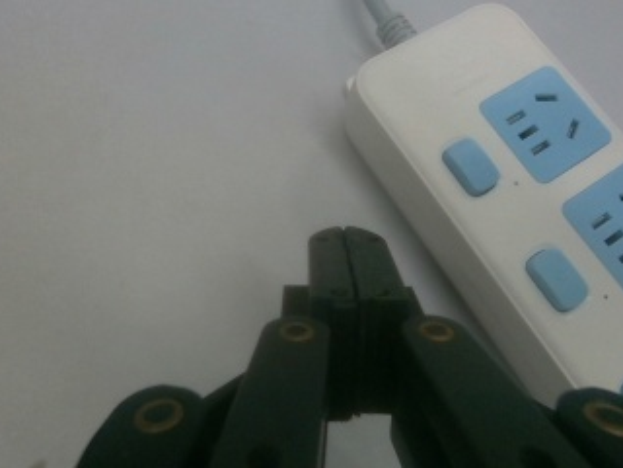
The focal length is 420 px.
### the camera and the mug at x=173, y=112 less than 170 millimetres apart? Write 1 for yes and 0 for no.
not in the image

